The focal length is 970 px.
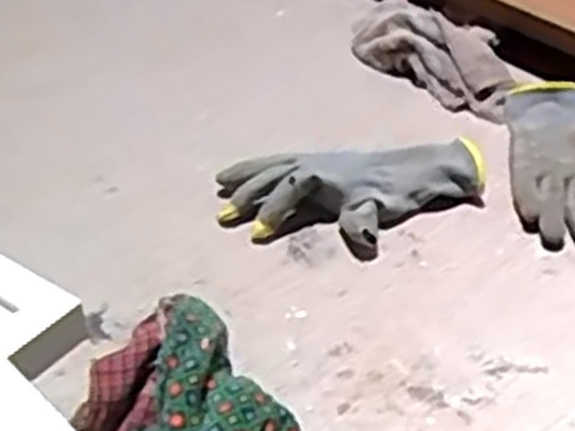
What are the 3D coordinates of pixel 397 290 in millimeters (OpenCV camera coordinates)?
(76, 52, 671)

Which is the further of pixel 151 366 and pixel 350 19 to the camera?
pixel 350 19

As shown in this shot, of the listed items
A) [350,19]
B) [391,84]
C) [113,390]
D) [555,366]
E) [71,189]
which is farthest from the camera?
[350,19]

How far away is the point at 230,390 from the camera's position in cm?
55.0

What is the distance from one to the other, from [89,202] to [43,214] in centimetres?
3.8

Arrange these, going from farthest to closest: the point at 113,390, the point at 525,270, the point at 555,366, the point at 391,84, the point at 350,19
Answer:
the point at 350,19 → the point at 391,84 → the point at 525,270 → the point at 555,366 → the point at 113,390

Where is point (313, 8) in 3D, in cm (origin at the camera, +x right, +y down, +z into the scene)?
(2.7, -21.3, 99.9)

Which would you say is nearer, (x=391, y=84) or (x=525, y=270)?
(x=525, y=270)

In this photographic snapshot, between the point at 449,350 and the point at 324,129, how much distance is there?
10.78 inches

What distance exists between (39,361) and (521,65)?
1.776 feet

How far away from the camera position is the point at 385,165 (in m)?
0.75

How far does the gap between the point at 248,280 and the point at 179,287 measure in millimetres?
49

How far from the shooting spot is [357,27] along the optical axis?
37.14 inches

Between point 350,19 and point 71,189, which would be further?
point 350,19

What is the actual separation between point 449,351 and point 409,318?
1.57 inches

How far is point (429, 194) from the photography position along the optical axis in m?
0.73

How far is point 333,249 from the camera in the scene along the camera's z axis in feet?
2.36

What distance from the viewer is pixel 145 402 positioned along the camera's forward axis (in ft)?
1.80

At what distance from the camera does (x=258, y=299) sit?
676 millimetres

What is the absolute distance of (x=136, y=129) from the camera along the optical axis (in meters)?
0.84

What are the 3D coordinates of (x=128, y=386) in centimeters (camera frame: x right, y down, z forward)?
(-8.7, 9.4, 54.5)

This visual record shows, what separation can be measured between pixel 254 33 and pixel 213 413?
0.54m

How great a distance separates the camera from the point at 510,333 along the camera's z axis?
0.63 metres
